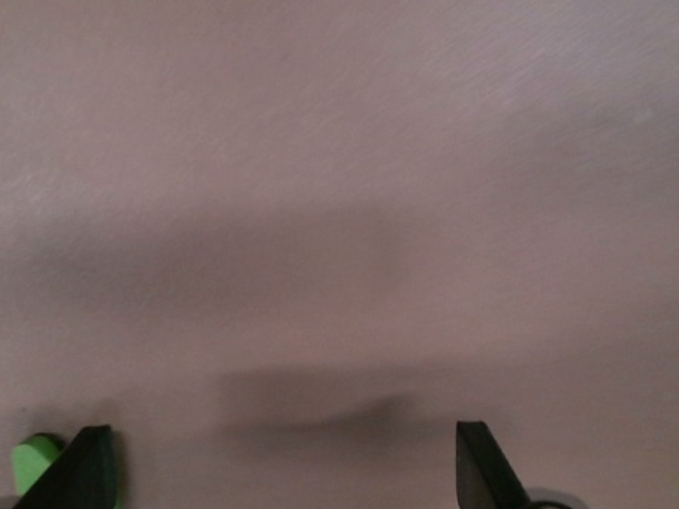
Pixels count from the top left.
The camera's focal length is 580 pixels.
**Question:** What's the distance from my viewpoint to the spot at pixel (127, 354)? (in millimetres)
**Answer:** 184 millimetres

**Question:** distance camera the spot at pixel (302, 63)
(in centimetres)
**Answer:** 16.7 centimetres

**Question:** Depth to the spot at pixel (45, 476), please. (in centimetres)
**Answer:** 12.2 centimetres

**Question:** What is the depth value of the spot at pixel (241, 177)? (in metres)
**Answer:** 0.173 metres

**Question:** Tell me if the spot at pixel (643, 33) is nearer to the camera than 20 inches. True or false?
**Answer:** true

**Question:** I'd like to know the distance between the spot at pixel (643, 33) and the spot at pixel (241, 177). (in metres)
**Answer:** 0.124 metres

